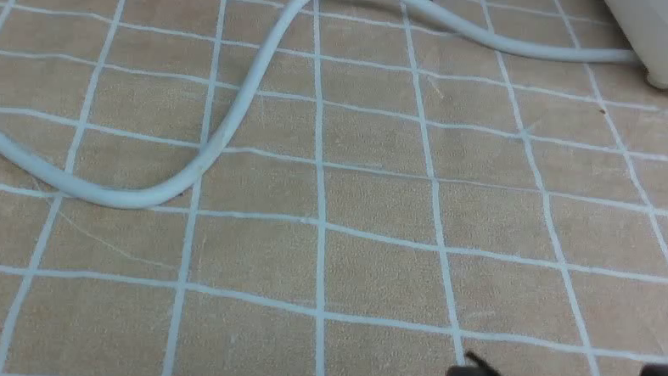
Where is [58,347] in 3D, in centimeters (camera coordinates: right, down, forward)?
(-7.9, 4.6, 21.4)

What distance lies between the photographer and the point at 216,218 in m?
0.27

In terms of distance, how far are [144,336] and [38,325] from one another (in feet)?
0.10

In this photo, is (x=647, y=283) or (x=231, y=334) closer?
(x=231, y=334)

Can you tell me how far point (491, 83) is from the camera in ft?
1.29

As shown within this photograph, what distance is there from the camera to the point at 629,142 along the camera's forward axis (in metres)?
0.39

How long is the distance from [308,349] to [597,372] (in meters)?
0.10

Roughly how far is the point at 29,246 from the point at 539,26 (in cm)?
31.1

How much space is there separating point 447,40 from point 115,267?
0.24 metres

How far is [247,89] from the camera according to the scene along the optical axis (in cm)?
32.2

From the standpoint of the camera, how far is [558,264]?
0.31m

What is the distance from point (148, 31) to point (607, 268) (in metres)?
0.22

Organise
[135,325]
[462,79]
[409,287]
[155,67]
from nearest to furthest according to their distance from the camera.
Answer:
[135,325]
[409,287]
[155,67]
[462,79]

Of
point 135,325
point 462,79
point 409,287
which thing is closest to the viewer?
point 135,325

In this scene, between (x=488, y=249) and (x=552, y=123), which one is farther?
(x=552, y=123)

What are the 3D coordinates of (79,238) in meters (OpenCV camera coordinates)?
(-0.083, 0.016, 0.245)

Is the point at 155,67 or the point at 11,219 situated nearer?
the point at 11,219

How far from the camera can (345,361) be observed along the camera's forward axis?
0.791 ft

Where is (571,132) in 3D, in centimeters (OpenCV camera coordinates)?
(11.2, -2.6, 37.9)

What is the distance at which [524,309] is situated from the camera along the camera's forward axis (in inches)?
11.18

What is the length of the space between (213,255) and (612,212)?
0.18 metres

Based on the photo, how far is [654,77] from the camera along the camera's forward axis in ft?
1.33

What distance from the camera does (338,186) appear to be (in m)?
0.30
